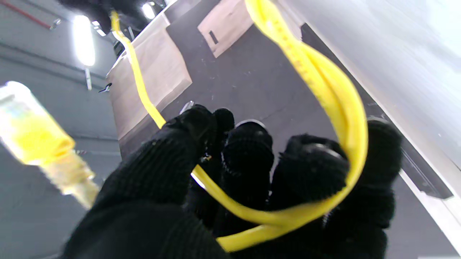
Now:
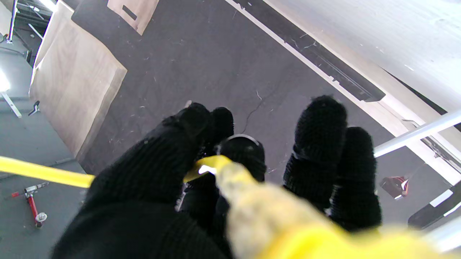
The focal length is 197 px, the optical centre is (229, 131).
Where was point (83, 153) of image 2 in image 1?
[126, 139]
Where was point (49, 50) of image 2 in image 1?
[138, 47]
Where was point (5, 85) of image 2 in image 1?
[91, 62]
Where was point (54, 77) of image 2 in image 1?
[132, 69]
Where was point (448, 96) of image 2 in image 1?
out of view
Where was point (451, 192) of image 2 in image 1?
out of view
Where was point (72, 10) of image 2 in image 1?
[169, 23]
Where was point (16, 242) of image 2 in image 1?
[39, 192]
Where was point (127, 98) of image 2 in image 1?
[182, 106]
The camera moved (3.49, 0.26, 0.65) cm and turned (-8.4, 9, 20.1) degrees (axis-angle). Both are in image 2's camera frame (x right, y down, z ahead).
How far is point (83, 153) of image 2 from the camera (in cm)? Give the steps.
In image 1: (126, 139)
Lens distortion: small
Corrected for the turn = (126, 139) rotated by (8.4, -9, -20.1) degrees = (90, 154)
Disparity in x = 90 - 83 = 7 px, too small to triangulate
Depth ≈ 101.6 cm
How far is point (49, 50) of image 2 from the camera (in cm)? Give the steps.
In image 1: (138, 47)
Lens distortion: small
Corrected for the turn = (138, 47) rotated by (8.4, -9, -20.1) degrees = (55, 50)
Disparity in x = 55 - 49 = 6 px, too small to triangulate
Depth ≈ 99.9 cm
